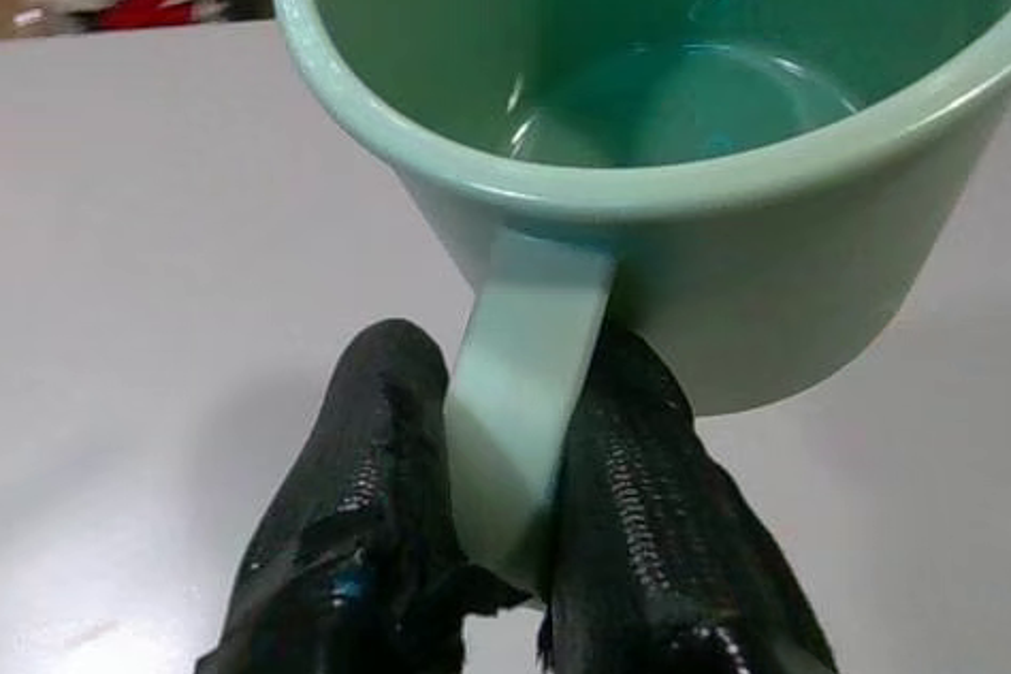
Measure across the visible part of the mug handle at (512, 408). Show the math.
True span ≈ 1.1 cm
Edges: (449, 393), (569, 422)
Span in the image = √((569 − 449)² + (422 − 393)²) = 123 px
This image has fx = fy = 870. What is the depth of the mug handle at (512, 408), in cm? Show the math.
Distance from the camera = focal length × true span ÷ span in the image = 870 × 1.1 ÷ 123 = 7.8 cm
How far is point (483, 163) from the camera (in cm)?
7.8
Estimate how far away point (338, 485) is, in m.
0.07
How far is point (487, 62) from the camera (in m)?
0.16
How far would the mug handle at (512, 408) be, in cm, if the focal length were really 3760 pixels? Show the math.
Distance from the camera = focal length × true span ÷ span in the image = 3760 × 1.1 ÷ 123 = 33.6 cm
